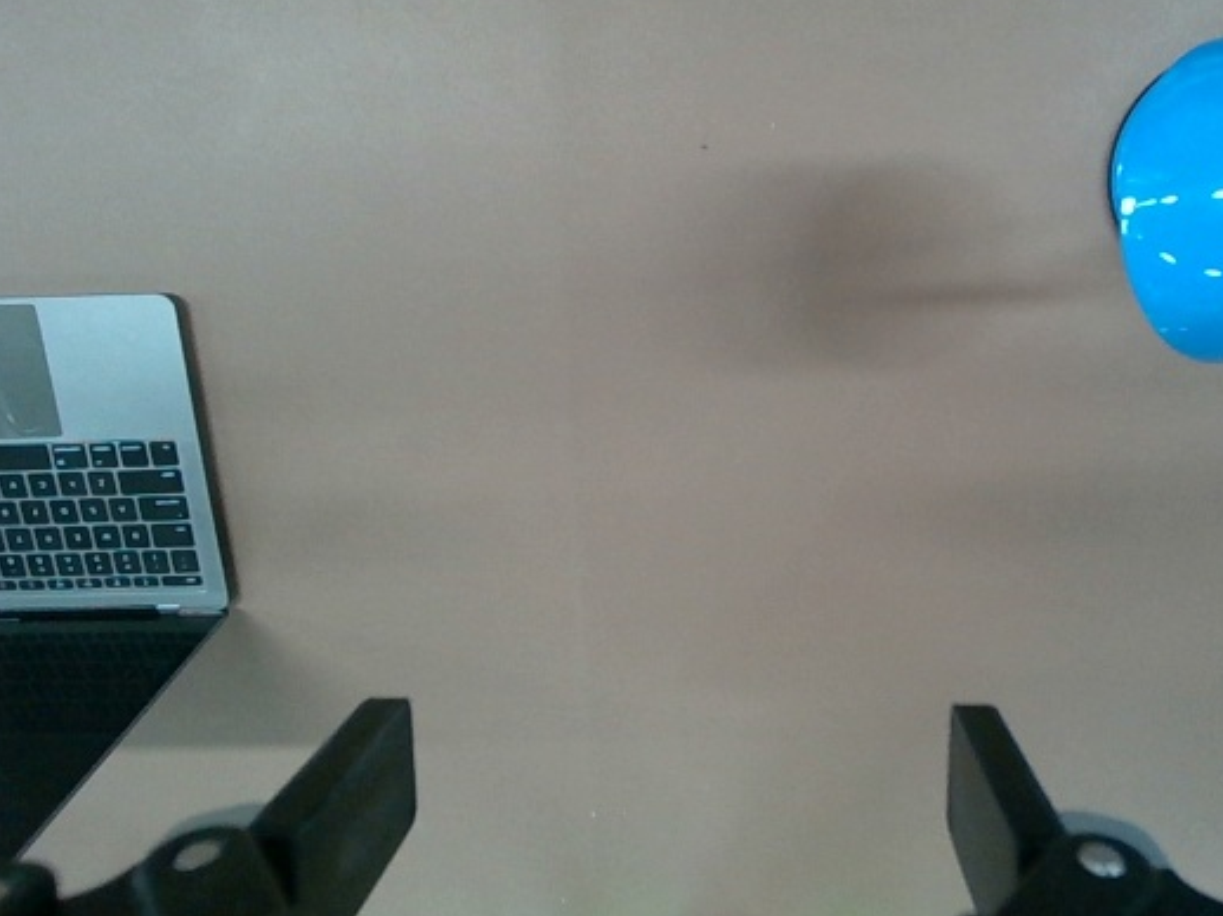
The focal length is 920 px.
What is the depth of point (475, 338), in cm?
56.8
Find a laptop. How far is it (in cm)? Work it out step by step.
Pixel: (107, 534)
Edges: (109, 296), (109, 749)
Size in the image = 749 - 296 = 453 px
Real size: about 26.4 cm
Distance = focal length * real size / size in the image = 920 * 26.4 / 453 = 53.6 cm
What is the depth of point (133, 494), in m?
0.583
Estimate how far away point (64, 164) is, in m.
0.542
